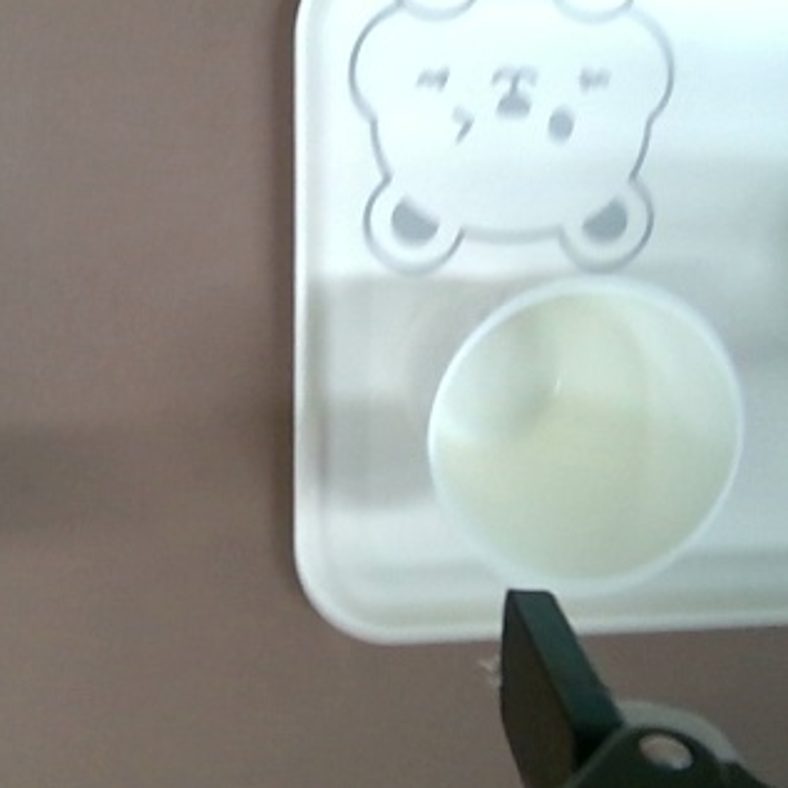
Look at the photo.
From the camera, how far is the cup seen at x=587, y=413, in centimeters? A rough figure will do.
Approximately 31 centimeters.

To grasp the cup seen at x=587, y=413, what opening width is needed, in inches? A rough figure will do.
Approximately 4 inches.

